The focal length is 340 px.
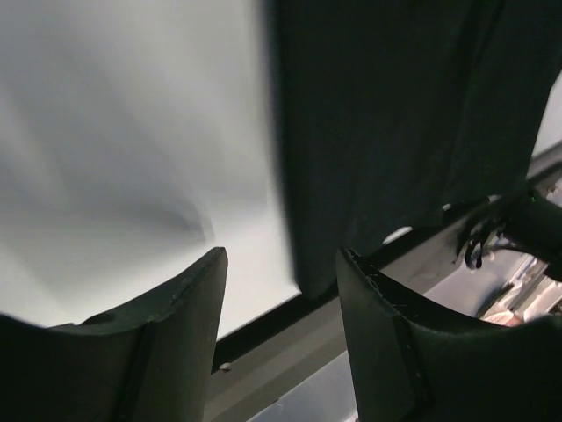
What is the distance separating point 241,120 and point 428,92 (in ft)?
0.394

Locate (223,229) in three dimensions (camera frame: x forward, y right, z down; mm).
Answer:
(162, -28, 9)

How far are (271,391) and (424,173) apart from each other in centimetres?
23.0

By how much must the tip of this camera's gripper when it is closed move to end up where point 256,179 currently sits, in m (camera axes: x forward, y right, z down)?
(0.005, -0.010, -0.031)

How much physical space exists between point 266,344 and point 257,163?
0.512 ft

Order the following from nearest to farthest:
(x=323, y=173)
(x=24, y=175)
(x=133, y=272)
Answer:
(x=24, y=175) < (x=133, y=272) < (x=323, y=173)

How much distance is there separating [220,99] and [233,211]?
0.055m

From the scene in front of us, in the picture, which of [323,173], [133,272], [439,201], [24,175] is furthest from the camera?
[439,201]

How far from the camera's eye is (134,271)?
0.473 feet

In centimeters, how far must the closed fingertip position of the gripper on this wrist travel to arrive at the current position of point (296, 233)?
4.8

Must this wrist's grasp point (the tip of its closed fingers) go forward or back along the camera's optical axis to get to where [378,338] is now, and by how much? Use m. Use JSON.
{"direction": "back", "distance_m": 0.065}

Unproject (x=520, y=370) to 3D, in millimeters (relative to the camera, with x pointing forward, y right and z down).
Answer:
(39, 28, 19)

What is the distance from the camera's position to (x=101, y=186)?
11.3cm

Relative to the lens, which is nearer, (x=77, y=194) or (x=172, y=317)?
(x=172, y=317)

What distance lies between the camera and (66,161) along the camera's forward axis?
0.102 meters

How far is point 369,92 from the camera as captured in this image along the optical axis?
16.3 cm

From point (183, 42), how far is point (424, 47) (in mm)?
123

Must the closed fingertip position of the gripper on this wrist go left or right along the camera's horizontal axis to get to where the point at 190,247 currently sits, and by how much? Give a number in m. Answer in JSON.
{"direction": "left", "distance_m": 0.040}

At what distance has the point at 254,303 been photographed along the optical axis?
21.5 centimetres

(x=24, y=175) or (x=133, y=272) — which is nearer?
(x=24, y=175)

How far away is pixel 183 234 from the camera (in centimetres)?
14.9

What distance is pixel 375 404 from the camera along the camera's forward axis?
87 mm

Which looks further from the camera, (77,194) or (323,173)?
(323,173)

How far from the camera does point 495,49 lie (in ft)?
0.667

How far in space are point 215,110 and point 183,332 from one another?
0.246ft

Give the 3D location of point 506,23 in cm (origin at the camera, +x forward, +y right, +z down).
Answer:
(19.3, 12.8, -10.6)

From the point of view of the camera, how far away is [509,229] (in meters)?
0.388
